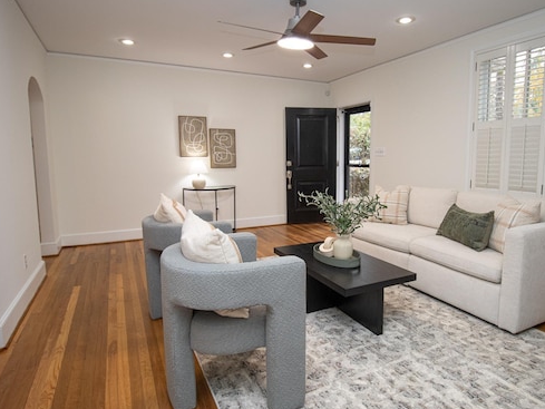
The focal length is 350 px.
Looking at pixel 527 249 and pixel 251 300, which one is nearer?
pixel 251 300

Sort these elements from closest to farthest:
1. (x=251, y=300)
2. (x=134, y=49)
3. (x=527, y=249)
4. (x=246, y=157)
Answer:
(x=251, y=300)
(x=527, y=249)
(x=134, y=49)
(x=246, y=157)

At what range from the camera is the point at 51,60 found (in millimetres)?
4893

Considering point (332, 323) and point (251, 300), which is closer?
point (251, 300)

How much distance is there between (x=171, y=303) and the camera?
169 cm

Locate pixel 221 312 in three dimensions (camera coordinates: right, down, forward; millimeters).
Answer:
(-251, 541, 1769)

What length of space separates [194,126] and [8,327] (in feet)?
12.4

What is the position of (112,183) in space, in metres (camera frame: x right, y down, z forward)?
(-2.36, -0.32, 5.34)

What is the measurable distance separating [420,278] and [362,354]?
1.20 m

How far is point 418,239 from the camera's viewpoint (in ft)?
10.6

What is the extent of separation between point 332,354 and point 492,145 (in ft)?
9.96

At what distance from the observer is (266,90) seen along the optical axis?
616cm

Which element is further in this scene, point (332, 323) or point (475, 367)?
point (332, 323)

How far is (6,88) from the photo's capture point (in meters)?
2.94

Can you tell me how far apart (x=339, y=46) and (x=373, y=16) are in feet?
3.16

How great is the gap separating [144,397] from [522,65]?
4338mm

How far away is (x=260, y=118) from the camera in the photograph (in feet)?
20.2

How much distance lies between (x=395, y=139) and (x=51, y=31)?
4.56m

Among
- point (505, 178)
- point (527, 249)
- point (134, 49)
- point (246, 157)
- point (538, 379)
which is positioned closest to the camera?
point (538, 379)

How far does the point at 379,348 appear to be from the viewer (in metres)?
2.28

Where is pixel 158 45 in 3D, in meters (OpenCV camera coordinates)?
(-1.43, -2.03, 4.47)

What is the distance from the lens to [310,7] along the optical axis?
3264 mm

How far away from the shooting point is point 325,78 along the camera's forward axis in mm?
6257
